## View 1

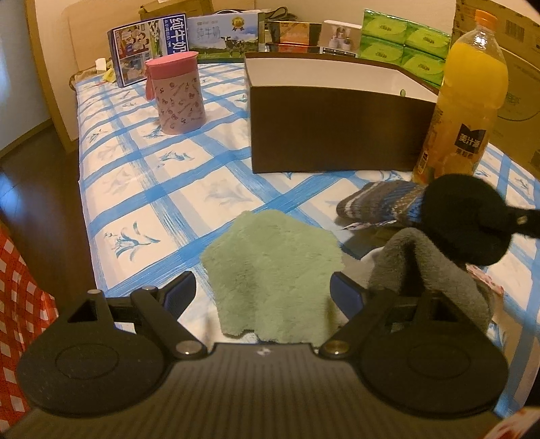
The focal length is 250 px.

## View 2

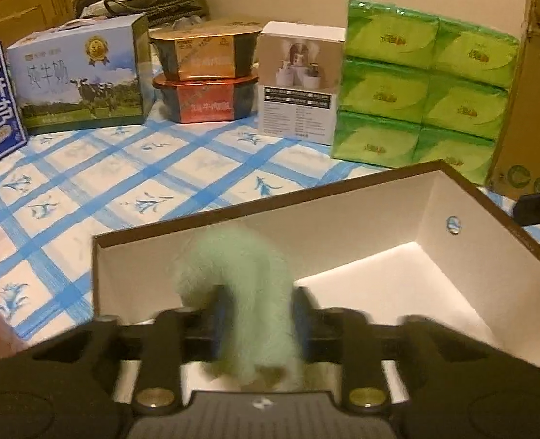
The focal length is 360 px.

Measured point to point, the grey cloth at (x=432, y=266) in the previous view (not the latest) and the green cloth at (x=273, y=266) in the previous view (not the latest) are 110 mm apart.
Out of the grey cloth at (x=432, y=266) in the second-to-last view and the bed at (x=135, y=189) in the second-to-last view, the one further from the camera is the bed.
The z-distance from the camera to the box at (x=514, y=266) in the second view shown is 280 mm.
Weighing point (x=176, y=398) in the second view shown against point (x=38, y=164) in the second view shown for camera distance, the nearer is point (x=176, y=398) in the second view shown.
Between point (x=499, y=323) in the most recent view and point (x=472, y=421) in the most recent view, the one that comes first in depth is point (x=472, y=421) in the most recent view.
